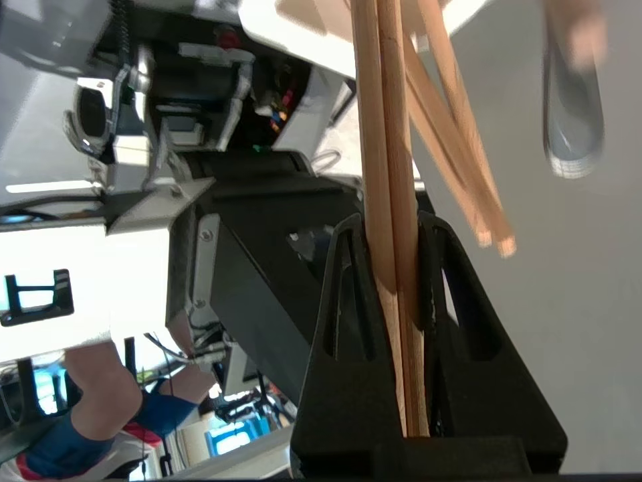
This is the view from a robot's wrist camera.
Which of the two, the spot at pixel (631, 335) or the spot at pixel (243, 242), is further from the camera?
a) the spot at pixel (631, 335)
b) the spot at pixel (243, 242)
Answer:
b
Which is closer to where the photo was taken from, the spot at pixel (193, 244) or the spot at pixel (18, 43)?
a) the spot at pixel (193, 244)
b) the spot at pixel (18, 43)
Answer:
a
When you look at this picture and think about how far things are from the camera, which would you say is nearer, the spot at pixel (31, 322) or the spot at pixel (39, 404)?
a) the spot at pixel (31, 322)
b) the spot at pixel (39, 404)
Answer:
a
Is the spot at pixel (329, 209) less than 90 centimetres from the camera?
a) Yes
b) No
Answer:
a
